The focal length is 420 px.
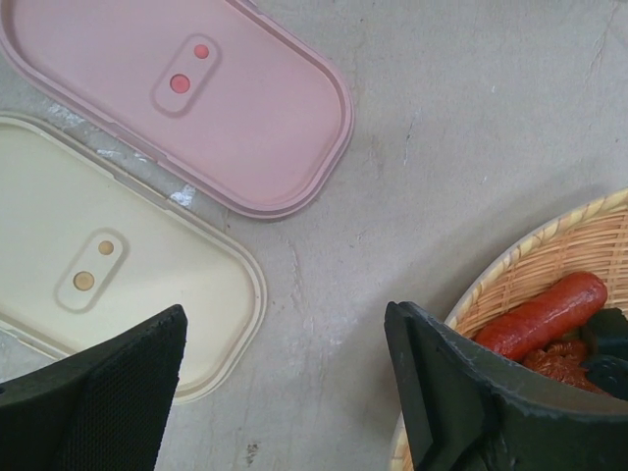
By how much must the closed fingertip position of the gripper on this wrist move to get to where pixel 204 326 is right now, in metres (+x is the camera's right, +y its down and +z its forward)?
(-0.056, 0.026, 0.093)

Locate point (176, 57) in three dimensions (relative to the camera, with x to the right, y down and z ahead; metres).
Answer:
(-0.074, -0.095, 0.226)

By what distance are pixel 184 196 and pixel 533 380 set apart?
200 mm

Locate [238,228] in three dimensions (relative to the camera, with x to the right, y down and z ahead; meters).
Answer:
(-0.044, -0.004, 0.245)

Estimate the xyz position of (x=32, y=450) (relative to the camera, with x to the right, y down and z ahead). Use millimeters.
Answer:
(-42, 32, 62)

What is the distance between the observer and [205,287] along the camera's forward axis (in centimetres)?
24.0

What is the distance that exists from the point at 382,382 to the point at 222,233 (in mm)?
139

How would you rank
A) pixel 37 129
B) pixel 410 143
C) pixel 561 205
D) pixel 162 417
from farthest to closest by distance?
pixel 561 205
pixel 410 143
pixel 37 129
pixel 162 417

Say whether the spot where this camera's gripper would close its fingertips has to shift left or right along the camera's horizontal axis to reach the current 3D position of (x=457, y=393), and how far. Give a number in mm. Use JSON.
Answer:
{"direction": "right", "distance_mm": 37}

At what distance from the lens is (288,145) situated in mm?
241

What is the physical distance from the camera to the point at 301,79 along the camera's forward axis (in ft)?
0.79

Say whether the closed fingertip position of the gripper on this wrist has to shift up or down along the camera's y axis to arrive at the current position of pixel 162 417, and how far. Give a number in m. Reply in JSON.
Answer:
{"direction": "down", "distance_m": 0.027}

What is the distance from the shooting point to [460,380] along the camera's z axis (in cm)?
8.6

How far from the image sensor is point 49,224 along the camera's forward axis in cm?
22.1

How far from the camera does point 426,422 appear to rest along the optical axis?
107mm

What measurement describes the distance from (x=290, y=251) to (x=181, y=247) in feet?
0.21

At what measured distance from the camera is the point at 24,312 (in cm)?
22.0

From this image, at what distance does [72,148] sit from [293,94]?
0.399ft

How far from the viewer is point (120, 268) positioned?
0.752 ft

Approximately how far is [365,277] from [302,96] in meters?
0.11

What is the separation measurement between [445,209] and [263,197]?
0.12 metres

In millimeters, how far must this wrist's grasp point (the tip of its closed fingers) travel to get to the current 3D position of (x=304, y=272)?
107

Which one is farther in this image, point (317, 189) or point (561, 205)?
point (561, 205)

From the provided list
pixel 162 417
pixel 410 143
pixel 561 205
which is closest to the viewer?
pixel 162 417

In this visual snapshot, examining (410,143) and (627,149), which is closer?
(410,143)

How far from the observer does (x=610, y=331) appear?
9.81 inches

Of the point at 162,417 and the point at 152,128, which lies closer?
the point at 162,417
